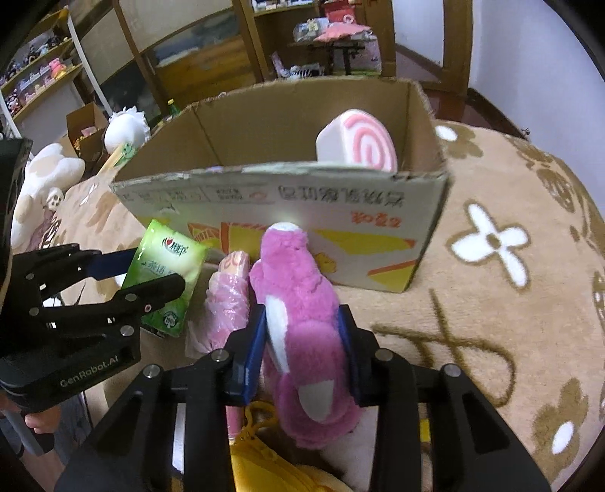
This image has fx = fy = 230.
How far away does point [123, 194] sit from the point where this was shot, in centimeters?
14.3cm.

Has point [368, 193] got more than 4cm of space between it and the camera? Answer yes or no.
Yes.

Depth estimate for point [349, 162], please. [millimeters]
160mm.

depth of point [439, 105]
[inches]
47.5in.

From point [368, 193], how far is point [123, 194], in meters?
0.180m.

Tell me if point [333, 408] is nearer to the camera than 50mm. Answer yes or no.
No.

